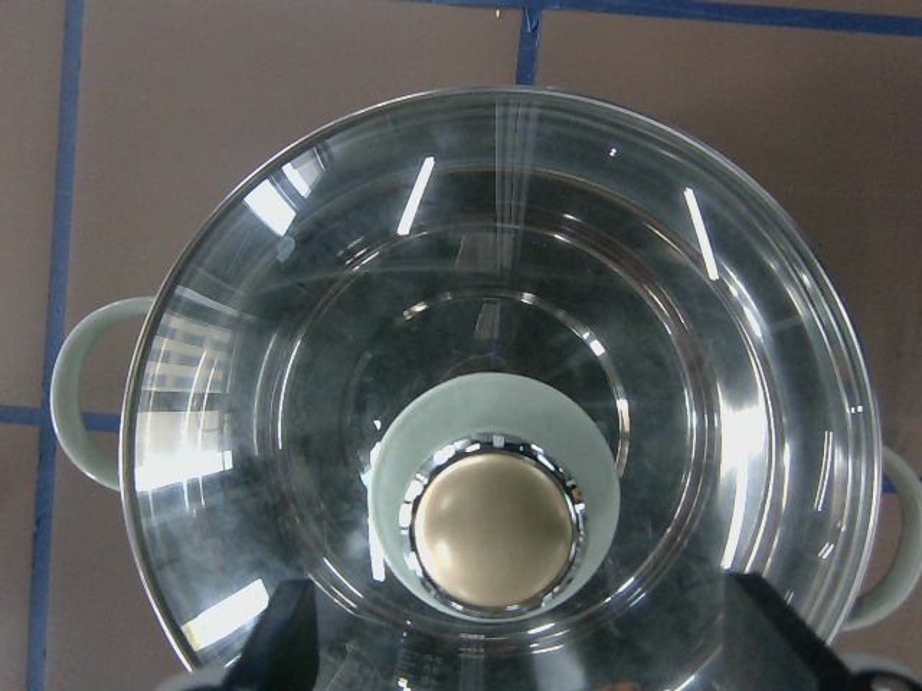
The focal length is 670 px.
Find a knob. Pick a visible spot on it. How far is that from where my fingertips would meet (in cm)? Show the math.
Where the fingertips would meet: pixel (514, 591), depth ≈ 16.0 cm
Knob: pixel (497, 534), depth ≈ 14.8 cm
Forward = object depth − fingertip depth = 14.8 − 16.0 = -1.2 cm
Right of the fingertips ≈ -0.5 cm
Down from the fingertips ≈ -1.7 cm
Straight-line distance = √(forward² + right² + down²) = √((-1.2)² + (-0.5)² + (-1.7)²) = 2.1 cm
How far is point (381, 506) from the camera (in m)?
0.163
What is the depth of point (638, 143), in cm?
19.7
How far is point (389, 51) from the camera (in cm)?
34.5
